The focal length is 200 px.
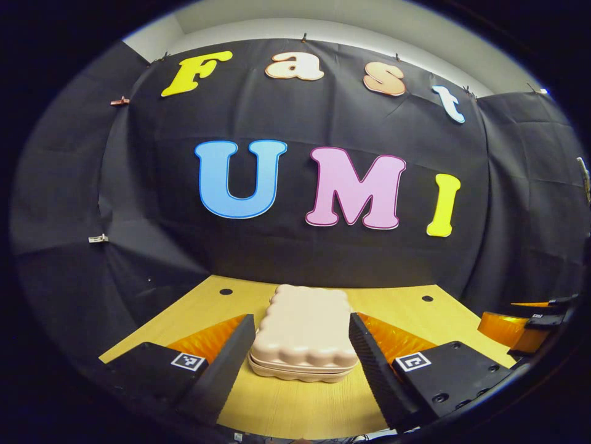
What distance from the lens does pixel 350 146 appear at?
0.662 m

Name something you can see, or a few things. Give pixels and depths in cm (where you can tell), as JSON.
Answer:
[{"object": "wooden table", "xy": [291, 407]}, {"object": "small pale pink suitcase", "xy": [305, 330], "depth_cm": 37.6}]

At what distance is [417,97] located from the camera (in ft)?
1.904

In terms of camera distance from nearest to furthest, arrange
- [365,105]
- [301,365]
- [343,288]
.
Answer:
[301,365] → [365,105] → [343,288]

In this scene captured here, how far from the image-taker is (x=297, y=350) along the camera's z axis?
313mm

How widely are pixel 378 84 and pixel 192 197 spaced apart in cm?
93.7

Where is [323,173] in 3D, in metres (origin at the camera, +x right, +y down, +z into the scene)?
(0.101, -0.200, 0.691)

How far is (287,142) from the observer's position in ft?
2.185

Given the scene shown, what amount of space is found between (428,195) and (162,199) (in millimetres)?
1148

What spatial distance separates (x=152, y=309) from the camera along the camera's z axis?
1.898ft

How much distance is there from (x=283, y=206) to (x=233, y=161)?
0.276 meters

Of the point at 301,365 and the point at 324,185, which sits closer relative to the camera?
the point at 301,365

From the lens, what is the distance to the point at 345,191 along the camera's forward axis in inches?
27.72

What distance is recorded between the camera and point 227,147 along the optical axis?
0.666 meters

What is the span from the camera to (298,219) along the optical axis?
2.420 feet

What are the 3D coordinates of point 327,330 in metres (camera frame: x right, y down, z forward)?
(0.070, 0.277, 0.380)

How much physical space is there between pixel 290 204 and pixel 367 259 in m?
0.408

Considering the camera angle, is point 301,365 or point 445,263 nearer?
point 301,365
